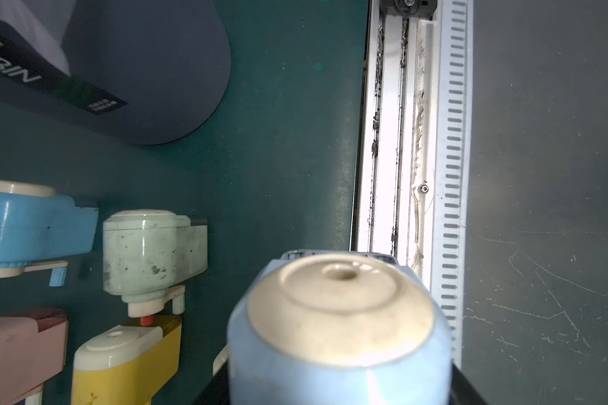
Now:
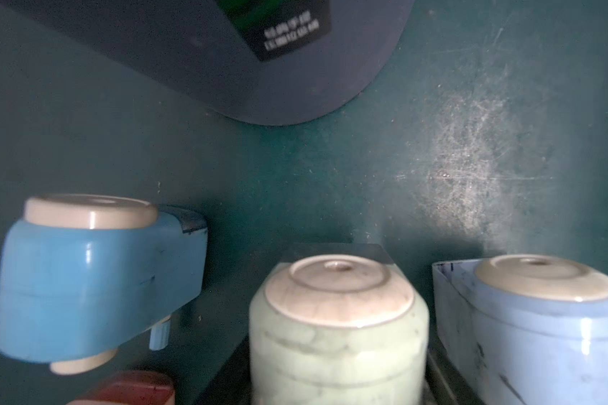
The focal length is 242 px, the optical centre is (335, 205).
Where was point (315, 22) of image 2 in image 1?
[113, 101]
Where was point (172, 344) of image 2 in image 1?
[70, 288]
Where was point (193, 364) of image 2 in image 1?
[83, 302]
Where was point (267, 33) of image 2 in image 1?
[90, 106]
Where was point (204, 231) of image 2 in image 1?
[94, 209]
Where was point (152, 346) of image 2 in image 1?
[51, 283]
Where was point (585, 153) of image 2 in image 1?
[328, 162]
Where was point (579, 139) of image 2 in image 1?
[324, 154]
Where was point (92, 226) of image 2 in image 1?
[11, 191]
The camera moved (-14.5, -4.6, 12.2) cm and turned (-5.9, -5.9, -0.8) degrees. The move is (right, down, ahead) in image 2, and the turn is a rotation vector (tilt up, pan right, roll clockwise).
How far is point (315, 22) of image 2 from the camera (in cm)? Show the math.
In image 1: (113, 101)
Lens distortion: small, but non-square pixels can throw off triangulation
Depth by eye ≈ 7.3 cm
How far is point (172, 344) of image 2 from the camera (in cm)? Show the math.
In image 1: (70, 288)
Lens distortion: small, but non-square pixels can throw off triangulation
Depth by eye ≈ 18.6 cm
